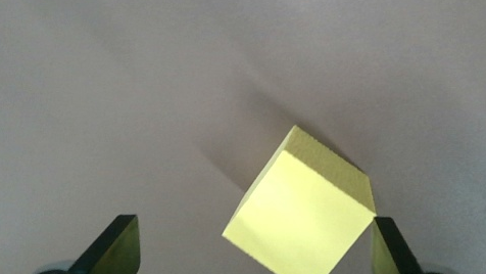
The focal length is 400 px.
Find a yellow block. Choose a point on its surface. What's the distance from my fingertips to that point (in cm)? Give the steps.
Where the fingertips would meet: pixel (255, 239), depth ≈ 16.4 cm
Yellow block: pixel (302, 223), depth ≈ 21.4 cm
Forward = object depth - fingertip depth = 21.4 - 16.4 = 5.0 cm
Right of the fingertips ≈ 2.3 cm
Down from the fingertips ≈ 1.0 cm
Total distance = √(forward² + right² + down²) = √(5.0² + 2.3² + 1.0²) = 5.6 cm
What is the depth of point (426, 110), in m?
0.26
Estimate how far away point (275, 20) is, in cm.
26.1
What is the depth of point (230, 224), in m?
0.22
